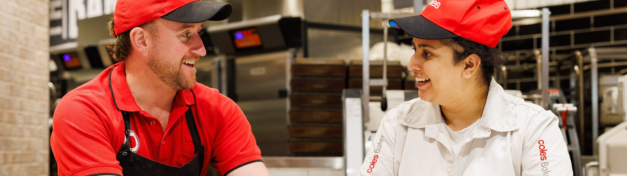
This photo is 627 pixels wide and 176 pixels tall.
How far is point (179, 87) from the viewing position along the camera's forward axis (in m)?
1.60

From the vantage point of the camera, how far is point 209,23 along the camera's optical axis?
5.45 m

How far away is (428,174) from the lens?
1523 mm

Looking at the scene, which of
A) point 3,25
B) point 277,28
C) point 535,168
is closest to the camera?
point 535,168

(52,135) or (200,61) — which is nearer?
(52,135)

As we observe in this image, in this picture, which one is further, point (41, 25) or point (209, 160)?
point (41, 25)

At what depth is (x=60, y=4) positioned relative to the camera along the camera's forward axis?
5540 millimetres

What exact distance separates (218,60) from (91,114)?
3965 millimetres

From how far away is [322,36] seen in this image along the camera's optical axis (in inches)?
204

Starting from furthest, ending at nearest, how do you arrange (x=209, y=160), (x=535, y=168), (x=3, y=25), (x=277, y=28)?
1. (x=277, y=28)
2. (x=3, y=25)
3. (x=209, y=160)
4. (x=535, y=168)

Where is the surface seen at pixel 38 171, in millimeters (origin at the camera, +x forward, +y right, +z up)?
(3303, -1854, -559)

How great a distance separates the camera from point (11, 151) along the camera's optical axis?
121 inches

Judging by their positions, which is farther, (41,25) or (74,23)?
(74,23)

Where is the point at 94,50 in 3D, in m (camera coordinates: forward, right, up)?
(6.01, -2.68, 0.46)

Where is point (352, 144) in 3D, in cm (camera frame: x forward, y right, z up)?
(311, 25, -36)

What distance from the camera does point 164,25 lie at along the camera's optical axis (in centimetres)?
157

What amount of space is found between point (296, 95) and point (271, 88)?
39.8 inches

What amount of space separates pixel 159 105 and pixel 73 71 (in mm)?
5314

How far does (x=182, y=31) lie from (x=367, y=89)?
5.67 feet

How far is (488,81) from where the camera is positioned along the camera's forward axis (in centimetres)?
157

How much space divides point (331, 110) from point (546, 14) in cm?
179

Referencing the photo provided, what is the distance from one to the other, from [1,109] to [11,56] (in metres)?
0.34

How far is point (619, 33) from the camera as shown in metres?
4.99
